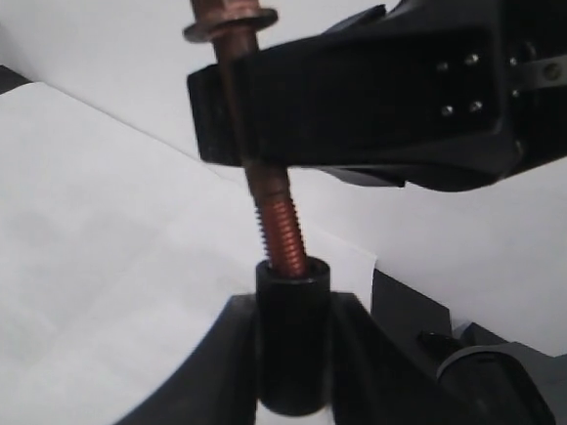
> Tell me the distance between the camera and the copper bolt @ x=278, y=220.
4.3 inches
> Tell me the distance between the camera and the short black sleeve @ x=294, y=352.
4.3 inches
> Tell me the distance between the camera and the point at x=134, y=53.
26.0 inches
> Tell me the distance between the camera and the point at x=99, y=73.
27.3 inches
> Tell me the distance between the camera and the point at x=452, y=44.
3.9 inches
